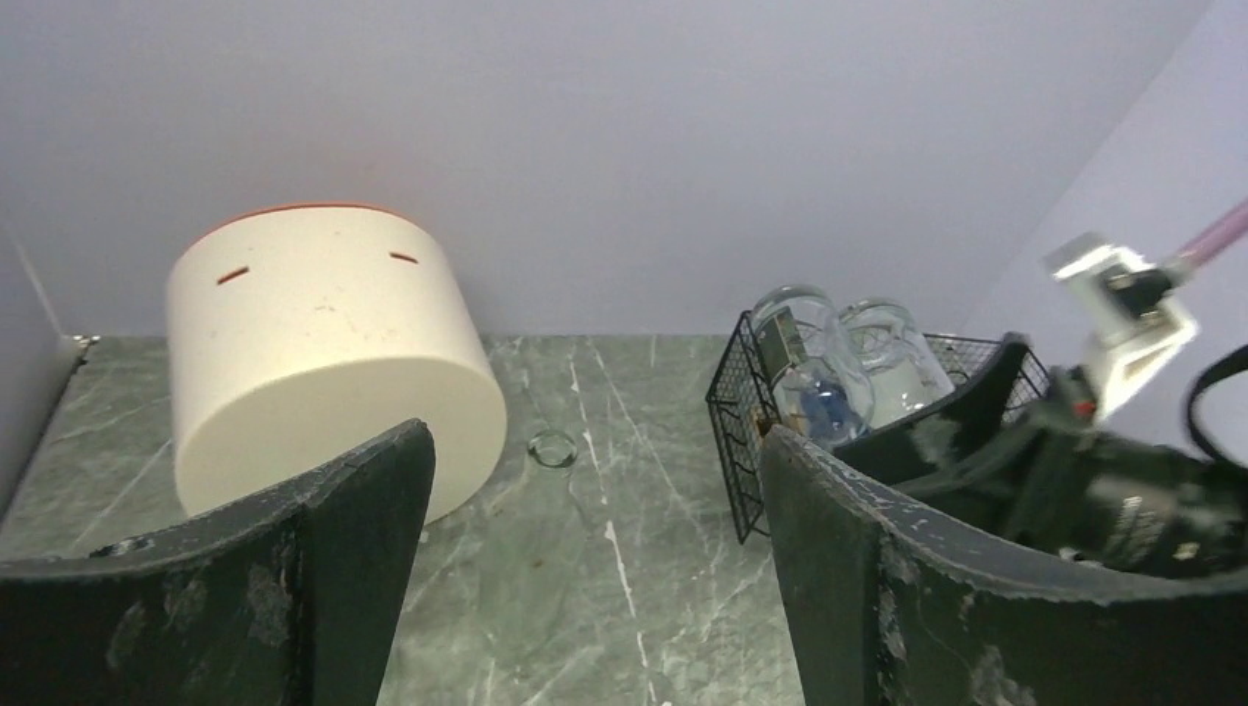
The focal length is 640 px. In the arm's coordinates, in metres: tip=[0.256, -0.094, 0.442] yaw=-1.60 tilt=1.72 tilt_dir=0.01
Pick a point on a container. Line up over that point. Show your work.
Container: pixel (327, 341)
Spot straight below the gripper: below the picture
Error right in the picture ≈ -0.144 m
Error up in the picture ≈ 0.199 m
Picture right, in the arm's axes = (cos(yaw), sin(yaw)) = (cos(-1.60), sin(-1.60)) = (-0.029, -1.000)
Picture up, in the arm's axes = (-sin(yaw), cos(yaw)) = (1.000, -0.029)
Move = error right × picture right + error up × picture up = -0.144 × (-0.029, -1.000) + 0.199 × (1.000, -0.029) = (0.203, 0.138) m
New position = tip + move = (0.256, -0.094) + (0.203, 0.138) = (0.459, 0.044) m
Distance to move = √(0.203² + 0.138²) = 0.245 m
Lined up already (within 0.02 m)? 0.245 ≥ 0.02, so no
